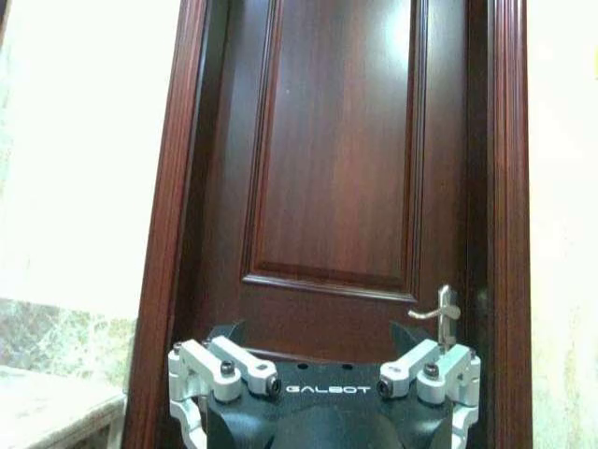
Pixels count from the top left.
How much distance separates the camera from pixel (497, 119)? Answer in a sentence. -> From the lens, pixel (497, 119) is about 695 millimetres away.
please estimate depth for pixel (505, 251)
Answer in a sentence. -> The distance from the camera to pixel (505, 251) comes out to 648 millimetres.
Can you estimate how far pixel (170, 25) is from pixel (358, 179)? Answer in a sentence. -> Between pixel (358, 179) and pixel (170, 25), the distance is 571 millimetres.
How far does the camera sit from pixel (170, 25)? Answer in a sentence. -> Along the camera's viewing axis, pixel (170, 25) is 783 millimetres out.
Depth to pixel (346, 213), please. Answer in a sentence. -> Pixel (346, 213) sits 785 millimetres from the camera.
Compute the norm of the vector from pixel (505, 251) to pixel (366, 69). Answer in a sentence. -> The distance of pixel (505, 251) from pixel (366, 69) is about 488 millimetres.
